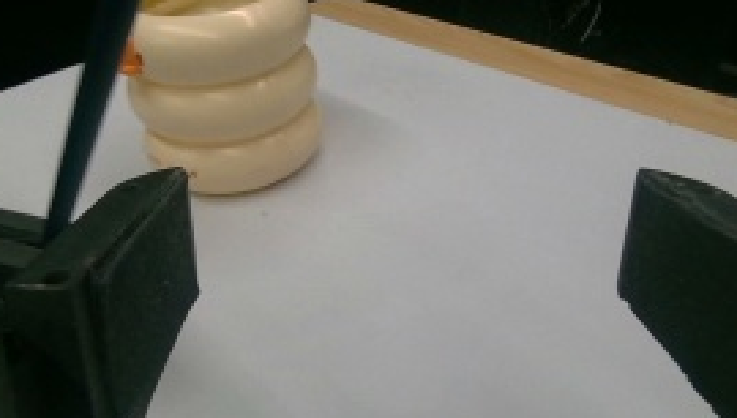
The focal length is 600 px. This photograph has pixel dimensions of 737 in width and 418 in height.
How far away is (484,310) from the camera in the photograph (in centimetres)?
24.9

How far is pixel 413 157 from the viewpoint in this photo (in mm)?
344

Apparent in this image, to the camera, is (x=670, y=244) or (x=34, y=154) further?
(x=34, y=154)

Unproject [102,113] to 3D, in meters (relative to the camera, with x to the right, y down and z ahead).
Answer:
(-0.060, -0.022, 0.133)

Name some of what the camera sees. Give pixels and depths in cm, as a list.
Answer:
- brush handle (105, 39): 12.2 cm

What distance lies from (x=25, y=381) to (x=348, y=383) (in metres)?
0.17

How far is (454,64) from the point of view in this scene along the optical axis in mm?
439

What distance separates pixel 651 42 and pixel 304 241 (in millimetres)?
1692

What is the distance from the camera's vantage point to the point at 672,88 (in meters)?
0.43

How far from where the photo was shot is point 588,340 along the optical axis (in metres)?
0.23

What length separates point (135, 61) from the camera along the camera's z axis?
272mm

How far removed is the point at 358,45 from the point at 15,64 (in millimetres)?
568

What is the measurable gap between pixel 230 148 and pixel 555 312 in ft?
0.57

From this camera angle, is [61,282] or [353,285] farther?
[353,285]

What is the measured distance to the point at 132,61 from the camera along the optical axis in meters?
0.27

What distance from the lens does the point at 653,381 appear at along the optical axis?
21.8 cm

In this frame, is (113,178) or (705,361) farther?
(113,178)

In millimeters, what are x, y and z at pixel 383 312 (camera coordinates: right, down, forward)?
(6, 43, 251)
